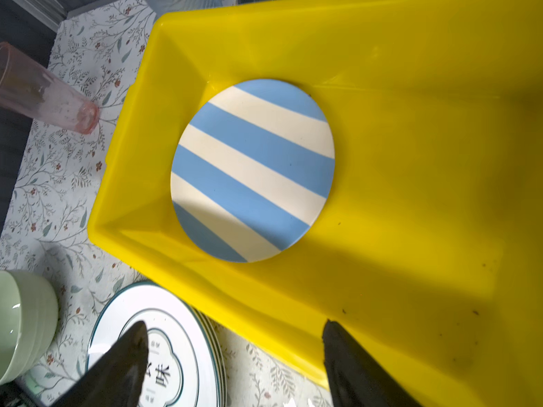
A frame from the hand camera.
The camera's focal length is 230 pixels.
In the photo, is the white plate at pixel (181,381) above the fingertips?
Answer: No.
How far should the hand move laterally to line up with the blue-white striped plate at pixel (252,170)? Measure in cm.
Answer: That's 2.1 centimetres to the right.
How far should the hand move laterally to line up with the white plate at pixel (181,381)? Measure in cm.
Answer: That's 5.9 centimetres to the left.
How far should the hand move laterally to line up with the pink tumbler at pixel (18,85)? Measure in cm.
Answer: That's 30.6 centimetres to the left.
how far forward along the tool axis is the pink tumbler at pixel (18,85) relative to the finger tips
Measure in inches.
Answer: Around 12.0 inches forward.
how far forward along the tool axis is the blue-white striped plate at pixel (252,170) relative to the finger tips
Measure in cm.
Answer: 19.1 centimetres from the fingertips.
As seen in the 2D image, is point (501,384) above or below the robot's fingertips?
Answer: Point (501,384) appears below the robot's fingertips in the 2D image.
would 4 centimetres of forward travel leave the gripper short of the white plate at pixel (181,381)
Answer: Yes
